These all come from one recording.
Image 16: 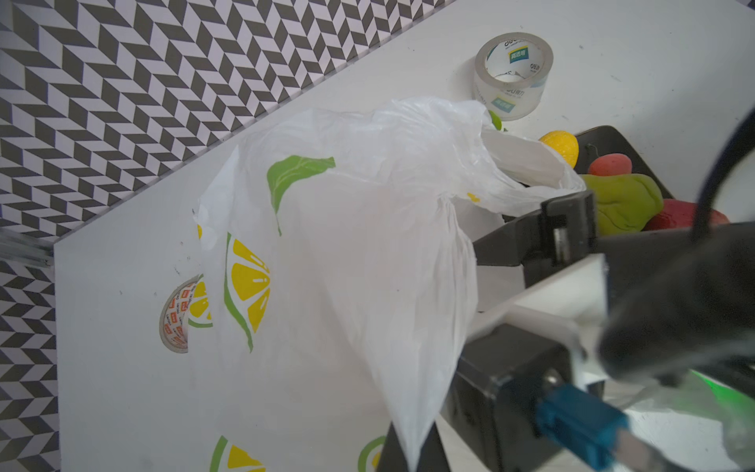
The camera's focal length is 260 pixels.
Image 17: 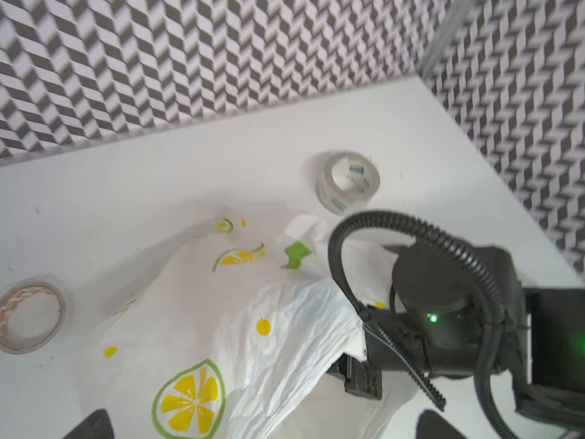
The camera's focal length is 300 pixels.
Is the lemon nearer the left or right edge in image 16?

right

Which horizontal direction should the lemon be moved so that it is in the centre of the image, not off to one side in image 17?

right

